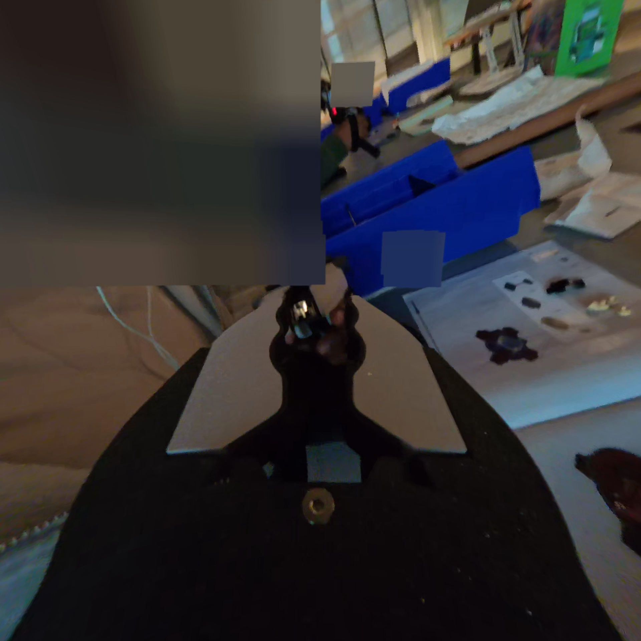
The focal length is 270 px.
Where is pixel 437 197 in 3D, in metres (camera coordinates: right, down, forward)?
(0.129, -0.136, 0.296)

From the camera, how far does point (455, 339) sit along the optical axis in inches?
10.67

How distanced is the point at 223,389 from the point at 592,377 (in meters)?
0.25

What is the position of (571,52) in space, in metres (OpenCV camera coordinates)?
(0.502, -0.537, 0.538)

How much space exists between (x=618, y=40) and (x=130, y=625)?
5476 millimetres

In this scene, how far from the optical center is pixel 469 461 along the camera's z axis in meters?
0.06

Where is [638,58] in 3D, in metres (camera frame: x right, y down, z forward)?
(0.585, -0.482, 0.495)

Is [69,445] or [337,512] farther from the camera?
[69,445]

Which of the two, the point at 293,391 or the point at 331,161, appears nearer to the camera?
the point at 293,391

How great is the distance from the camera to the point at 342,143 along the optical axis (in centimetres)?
72.9

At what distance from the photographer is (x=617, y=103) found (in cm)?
48.3

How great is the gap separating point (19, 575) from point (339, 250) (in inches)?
12.41

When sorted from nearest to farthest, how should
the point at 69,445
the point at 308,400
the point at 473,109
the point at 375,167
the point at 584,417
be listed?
the point at 69,445, the point at 584,417, the point at 308,400, the point at 473,109, the point at 375,167

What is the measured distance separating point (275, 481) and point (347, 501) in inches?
8.67

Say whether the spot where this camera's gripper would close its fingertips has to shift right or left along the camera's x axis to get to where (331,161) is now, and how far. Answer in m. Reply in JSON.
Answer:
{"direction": "right", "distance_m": 0.030}

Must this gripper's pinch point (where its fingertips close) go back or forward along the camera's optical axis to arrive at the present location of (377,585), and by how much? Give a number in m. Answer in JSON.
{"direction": "back", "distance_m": 0.103}

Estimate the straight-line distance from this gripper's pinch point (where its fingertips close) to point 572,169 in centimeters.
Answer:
45.5

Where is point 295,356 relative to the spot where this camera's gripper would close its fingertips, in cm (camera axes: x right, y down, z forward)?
(-2.5, 4.9, 14.5)

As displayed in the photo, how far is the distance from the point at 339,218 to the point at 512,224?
0.893 feet

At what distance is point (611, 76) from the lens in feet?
1.59

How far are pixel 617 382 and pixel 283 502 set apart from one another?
9.87 inches

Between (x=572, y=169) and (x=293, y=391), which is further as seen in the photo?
(x=572, y=169)

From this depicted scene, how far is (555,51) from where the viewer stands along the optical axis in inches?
21.69

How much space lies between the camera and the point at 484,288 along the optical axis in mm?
305

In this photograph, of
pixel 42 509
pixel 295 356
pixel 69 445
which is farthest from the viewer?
pixel 295 356

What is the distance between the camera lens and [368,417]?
0.07 metres

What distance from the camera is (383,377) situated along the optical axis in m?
0.08
